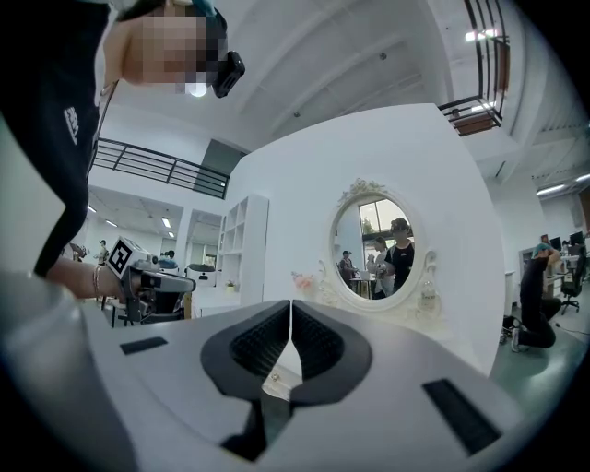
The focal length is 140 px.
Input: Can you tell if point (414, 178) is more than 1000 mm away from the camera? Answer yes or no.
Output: no
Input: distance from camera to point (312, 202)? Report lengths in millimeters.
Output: 1056 mm from the camera.
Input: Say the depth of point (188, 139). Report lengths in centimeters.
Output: I'd estimate 314.1 cm.
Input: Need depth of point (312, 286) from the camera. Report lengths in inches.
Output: Roughly 35.3 in from the viewpoint.
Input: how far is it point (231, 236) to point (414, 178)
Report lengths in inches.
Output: They're about 76.4 in apart.
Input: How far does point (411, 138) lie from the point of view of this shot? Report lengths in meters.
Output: 0.564 m from the camera.
